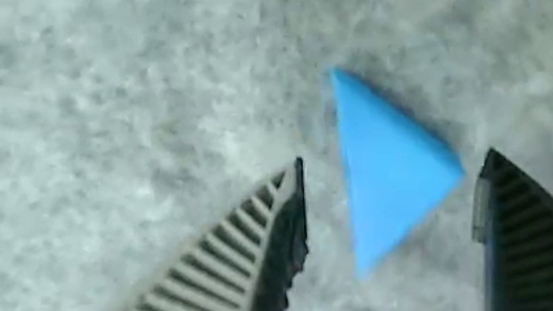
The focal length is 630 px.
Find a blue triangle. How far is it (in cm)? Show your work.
Position in the image: (394, 162)
Edges: (344, 173), (457, 157)
Apparent size = sqrt((457 - 344)**2 + (173 - 157)**2) = 114 px
Actual size ~ 2.3 cm
Distance = focal length * actual size / apparent size = 630 * 2.3 / 114 = 12.7 cm
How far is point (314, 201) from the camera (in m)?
0.135
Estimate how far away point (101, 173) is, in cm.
13.0
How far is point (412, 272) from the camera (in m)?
0.145
